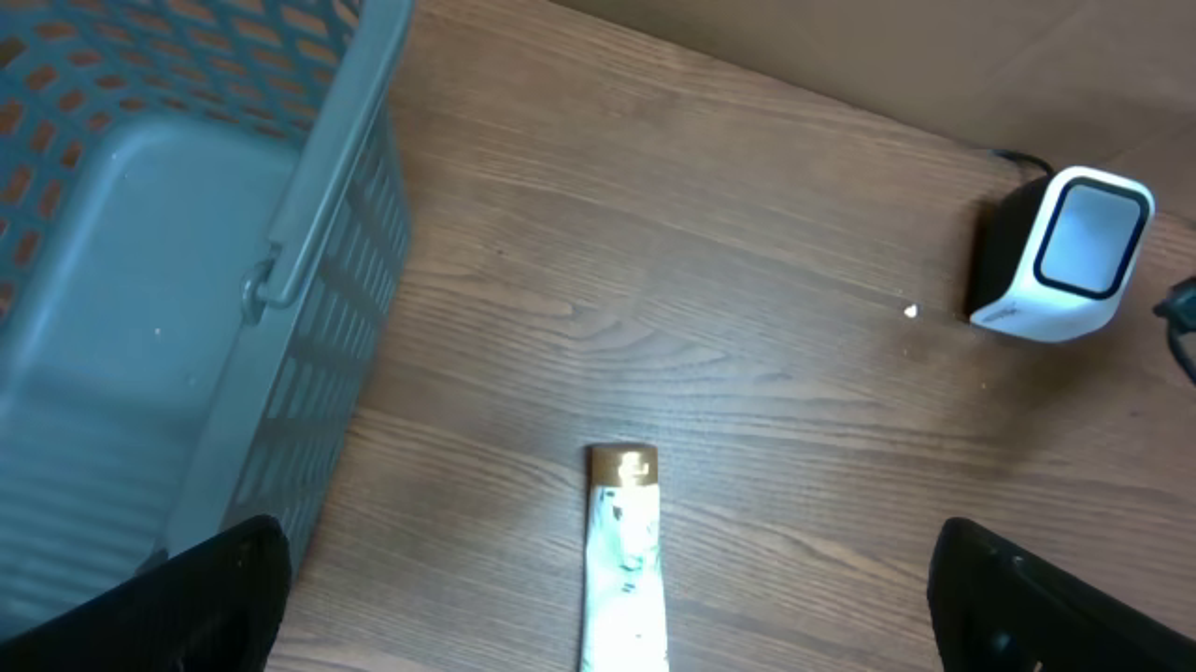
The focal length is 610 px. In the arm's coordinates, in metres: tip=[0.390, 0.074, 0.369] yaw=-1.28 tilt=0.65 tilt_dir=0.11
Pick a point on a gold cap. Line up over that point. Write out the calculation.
Gold cap: at (621, 463)
Where the gripper would land: (530, 469)
Error right in the image ≈ 0.062 m
Error up in the image ≈ 0.006 m
Image right, in the arm's axes = (cos(yaw), sin(yaw)) = (cos(-1.28), sin(-1.28)) = (0.287, -0.958)
Image up, in the arm's axes = (-sin(yaw), cos(yaw)) = (0.958, 0.287)
Move = error right × image right + error up × image up = 0.062 × (0.287, -0.958) + 0.006 × (0.958, 0.287) = (0.024, -0.058) m
Target = tip + move = (0.390, 0.074) + (0.024, -0.058) = (0.414, 0.016) m
Distance to move = √(0.024² + (-0.058)²) = 0.063 m
Already lined up (within 0.02 m)? 0.063 ≥ 0.02, so no
